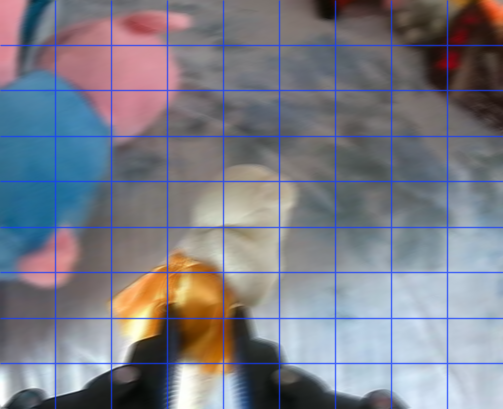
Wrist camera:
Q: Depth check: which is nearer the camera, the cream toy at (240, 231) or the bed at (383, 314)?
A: The cream toy, by the look of it.
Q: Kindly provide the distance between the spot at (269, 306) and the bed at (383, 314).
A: About 2.9 inches.
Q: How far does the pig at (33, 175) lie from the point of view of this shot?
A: It's about 4.2 inches away.
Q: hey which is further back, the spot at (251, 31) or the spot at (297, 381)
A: That's the spot at (251, 31).
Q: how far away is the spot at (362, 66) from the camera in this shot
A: Maybe 10.7 inches.
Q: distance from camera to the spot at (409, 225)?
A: That's 8.0 inches.
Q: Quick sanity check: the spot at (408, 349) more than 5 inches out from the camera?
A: Yep.
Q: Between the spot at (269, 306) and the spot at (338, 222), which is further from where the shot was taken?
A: Farther: the spot at (338, 222)
